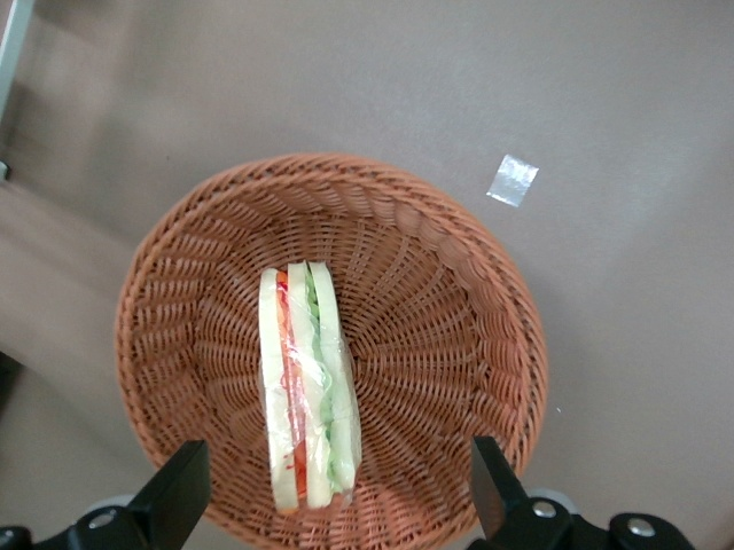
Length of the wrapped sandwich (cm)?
approximately 14.4 centimeters
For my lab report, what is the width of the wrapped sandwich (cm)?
approximately 5.0 centimeters
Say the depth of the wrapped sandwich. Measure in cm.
approximately 24.4 centimeters
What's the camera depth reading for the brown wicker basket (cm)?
approximately 31.7 centimeters
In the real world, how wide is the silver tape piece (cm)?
approximately 2.3 centimeters
